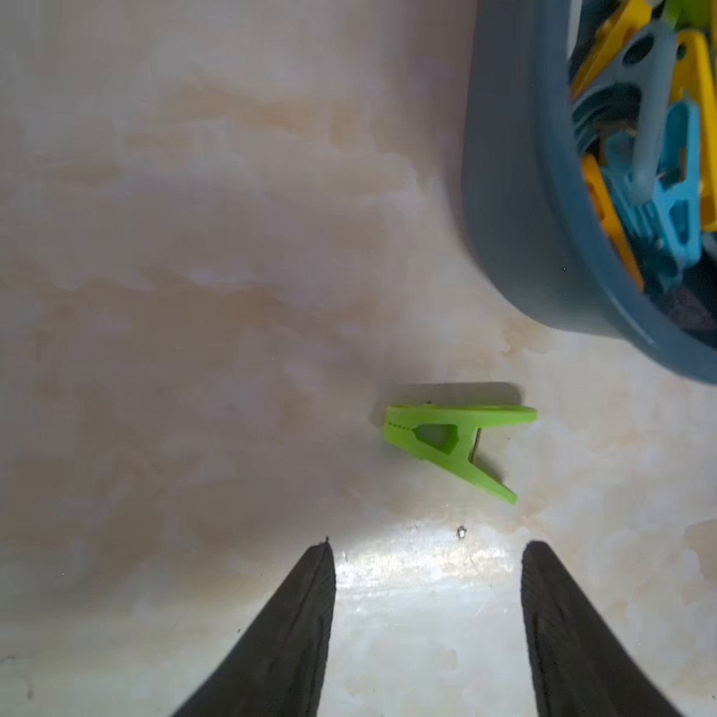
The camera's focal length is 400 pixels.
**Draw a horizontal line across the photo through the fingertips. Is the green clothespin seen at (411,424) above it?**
Yes.

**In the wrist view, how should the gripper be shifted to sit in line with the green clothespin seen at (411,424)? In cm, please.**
The move is 0.2 cm to the left and 1.8 cm up.

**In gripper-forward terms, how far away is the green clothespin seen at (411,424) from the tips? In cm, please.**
3.1 cm along the approach axis.

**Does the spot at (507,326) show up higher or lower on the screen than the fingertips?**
The spot at (507,326) is higher in the camera image.

